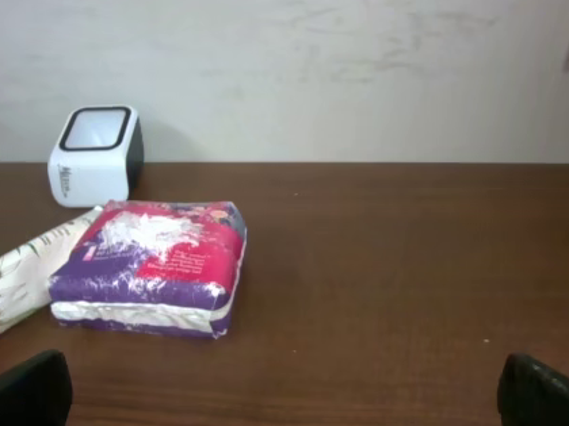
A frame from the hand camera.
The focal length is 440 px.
Q: Estimate how far point (132, 217) lies from point (61, 146) in the physical scene. Measure in centimeters. No need to be exact.
A: 21 cm
Q: So which is further, point (61, 146) or point (132, 356)?
A: point (61, 146)
Q: need distance point (2, 84) to point (491, 303)
Measure in centimeters. No need to be exact.
A: 65 cm
Q: How far is it from point (132, 356) over to point (159, 50)? Measure in centimeters. No need to be exact.
A: 40 cm
Q: What depth does the camera see point (491, 303) at? Measure in centimeters. No need to be exact.
A: 37 cm
